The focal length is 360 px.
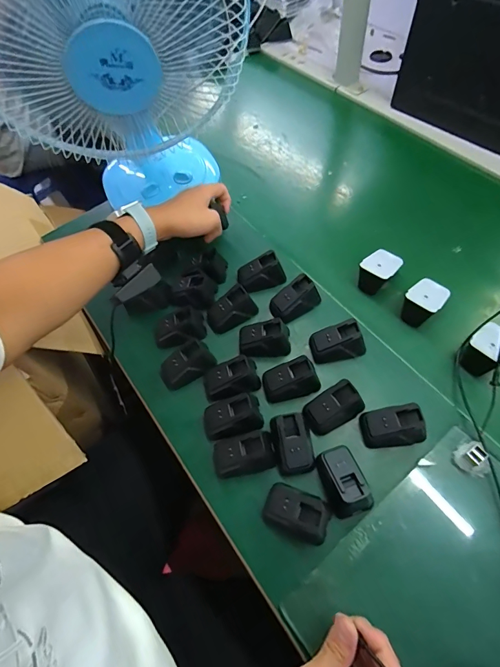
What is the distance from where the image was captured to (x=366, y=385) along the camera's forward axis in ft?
1.573

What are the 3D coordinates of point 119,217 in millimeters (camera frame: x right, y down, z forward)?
(-165, -147, 461)

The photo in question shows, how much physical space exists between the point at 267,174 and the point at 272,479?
545 millimetres

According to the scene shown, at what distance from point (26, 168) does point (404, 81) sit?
1.166 metres

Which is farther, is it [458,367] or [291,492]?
[458,367]

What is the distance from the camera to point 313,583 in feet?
1.193

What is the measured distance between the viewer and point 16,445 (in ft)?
1.511

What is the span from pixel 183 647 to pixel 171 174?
646mm

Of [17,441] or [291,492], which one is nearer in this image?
[291,492]

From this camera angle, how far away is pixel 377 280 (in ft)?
1.710

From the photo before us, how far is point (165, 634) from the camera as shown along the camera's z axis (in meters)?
0.413

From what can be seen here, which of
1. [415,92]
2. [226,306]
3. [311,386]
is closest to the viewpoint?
[311,386]

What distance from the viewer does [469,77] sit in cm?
61.9

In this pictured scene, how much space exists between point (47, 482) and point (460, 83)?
0.910 m

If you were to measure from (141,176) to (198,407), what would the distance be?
45.5 centimetres

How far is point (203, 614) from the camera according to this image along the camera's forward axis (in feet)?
1.380

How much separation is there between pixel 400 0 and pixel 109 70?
0.847 meters

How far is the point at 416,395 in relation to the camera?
45.7 centimetres

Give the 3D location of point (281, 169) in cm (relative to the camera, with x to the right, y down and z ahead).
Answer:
(6.0, -30.9, 68.7)

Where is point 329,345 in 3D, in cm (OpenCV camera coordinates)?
(10.1, 1.5, 46.4)

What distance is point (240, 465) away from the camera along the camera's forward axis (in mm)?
404

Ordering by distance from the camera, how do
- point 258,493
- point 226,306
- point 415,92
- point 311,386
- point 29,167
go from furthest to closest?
1. point 29,167
2. point 415,92
3. point 226,306
4. point 311,386
5. point 258,493

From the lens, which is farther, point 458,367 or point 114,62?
point 458,367
